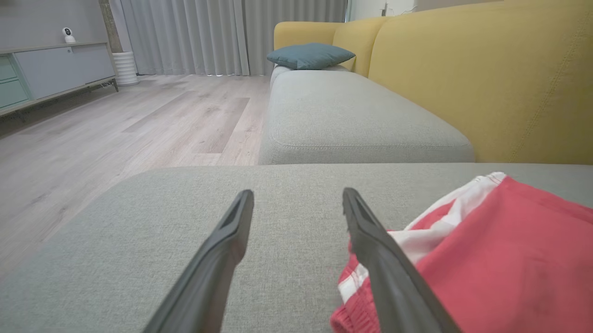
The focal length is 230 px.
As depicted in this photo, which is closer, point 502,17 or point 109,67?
point 502,17

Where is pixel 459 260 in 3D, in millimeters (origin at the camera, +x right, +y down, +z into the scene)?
(134, 69, 182)

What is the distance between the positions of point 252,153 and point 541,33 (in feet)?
3.581

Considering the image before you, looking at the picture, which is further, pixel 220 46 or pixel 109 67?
pixel 220 46

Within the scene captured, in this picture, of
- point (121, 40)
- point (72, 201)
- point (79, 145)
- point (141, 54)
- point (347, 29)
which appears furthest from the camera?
point (141, 54)

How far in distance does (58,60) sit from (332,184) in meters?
2.564

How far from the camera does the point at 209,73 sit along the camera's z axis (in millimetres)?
3369

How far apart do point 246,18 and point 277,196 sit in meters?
3.599

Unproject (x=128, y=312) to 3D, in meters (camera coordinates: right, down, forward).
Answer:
(-0.132, 0.107, 0.171)

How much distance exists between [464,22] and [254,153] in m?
0.989

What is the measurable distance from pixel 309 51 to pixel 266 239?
1592mm

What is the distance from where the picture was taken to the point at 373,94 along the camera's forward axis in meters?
0.836

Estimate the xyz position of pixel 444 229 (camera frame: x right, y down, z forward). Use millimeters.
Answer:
(133, 48, 201)

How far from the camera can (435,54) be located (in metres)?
0.791

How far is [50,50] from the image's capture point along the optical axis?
5.286ft

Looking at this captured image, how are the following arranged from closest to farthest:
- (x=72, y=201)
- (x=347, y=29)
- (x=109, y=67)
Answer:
(x=72, y=201) < (x=347, y=29) < (x=109, y=67)

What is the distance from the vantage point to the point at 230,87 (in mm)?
2646

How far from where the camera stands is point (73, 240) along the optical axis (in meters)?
0.242

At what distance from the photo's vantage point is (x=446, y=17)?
0.769m

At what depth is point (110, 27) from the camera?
243.1cm

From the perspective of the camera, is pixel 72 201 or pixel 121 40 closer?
pixel 72 201

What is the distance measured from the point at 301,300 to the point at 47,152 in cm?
173.6

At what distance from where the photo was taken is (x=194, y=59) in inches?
128.56
